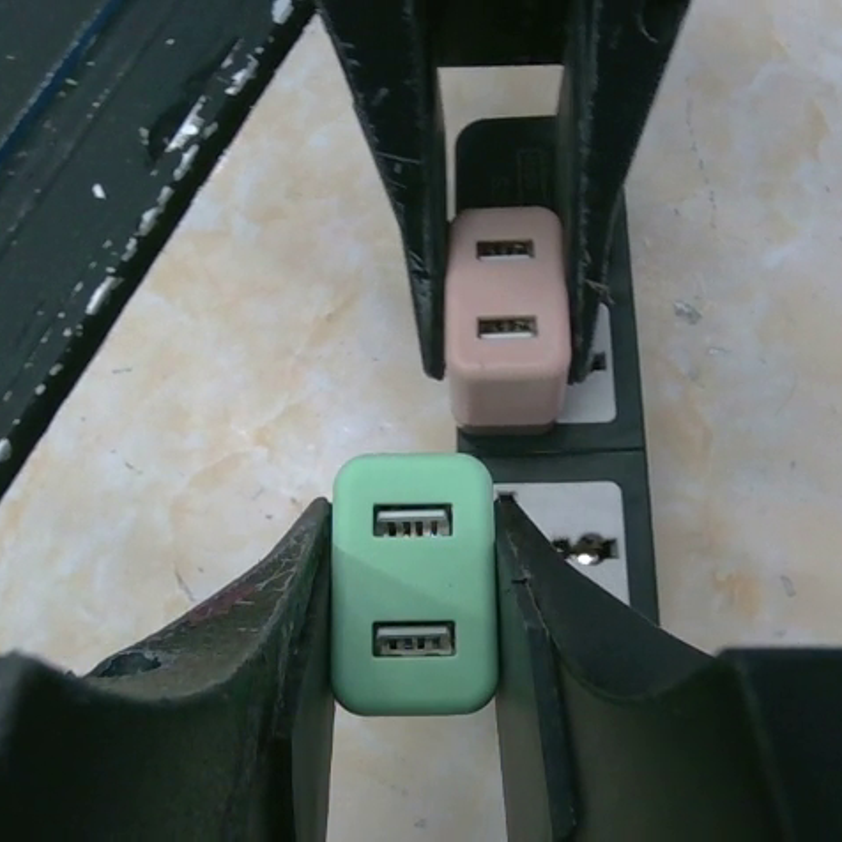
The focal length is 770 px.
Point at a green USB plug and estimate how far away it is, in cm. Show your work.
Location: (414, 513)
Edges: (409, 455), (415, 714)
Size in pixels = √((415 − 409)² + (714 − 455)²) = 259 px
Physical size ≈ 3.9 cm
Distance = focal length × physical size ÷ size in pixels = 770 × 3.9 ÷ 259 = 11.6 cm
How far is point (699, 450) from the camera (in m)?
0.22
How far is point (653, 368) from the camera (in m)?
0.23
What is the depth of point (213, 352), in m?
0.24
